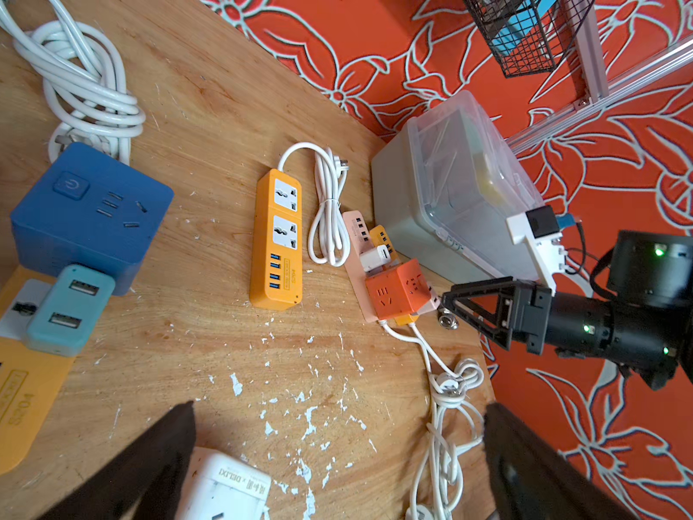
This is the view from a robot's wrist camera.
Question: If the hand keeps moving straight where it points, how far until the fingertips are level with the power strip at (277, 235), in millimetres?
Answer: Close to 244 mm.

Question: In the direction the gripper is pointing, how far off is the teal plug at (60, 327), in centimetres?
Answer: 6 cm.

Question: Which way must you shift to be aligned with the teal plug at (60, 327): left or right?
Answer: left

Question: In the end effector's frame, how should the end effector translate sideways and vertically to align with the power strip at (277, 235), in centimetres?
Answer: You'd move 7 cm to the left and 5 cm down.

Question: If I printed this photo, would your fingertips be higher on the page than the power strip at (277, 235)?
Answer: No.

